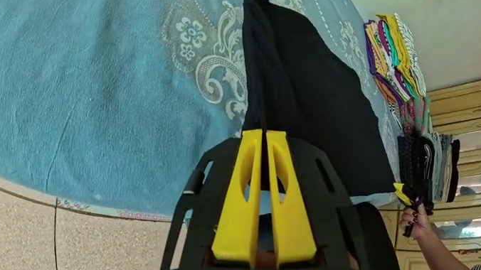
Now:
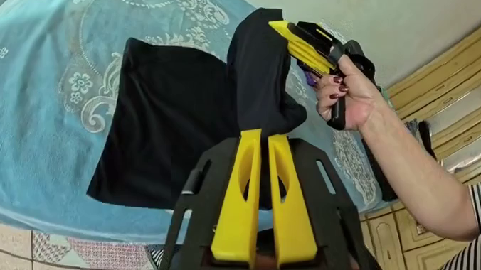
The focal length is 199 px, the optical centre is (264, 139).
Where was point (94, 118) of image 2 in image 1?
[212, 83]
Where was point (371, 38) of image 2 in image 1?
[432, 40]
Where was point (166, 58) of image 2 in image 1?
[279, 23]
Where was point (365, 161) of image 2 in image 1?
[395, 159]
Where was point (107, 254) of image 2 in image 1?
hidden
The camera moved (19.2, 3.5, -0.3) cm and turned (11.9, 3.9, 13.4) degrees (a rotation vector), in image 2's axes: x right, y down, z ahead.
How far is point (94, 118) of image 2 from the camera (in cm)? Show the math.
Same point in image 1: (212, 83)
Lens distortion: too large to triangulate
Depth ≈ 26.9 cm
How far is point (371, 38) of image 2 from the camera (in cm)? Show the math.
Same point in image 1: (432, 40)
Lens distortion: too large to triangulate
Depth ≈ 146.9 cm
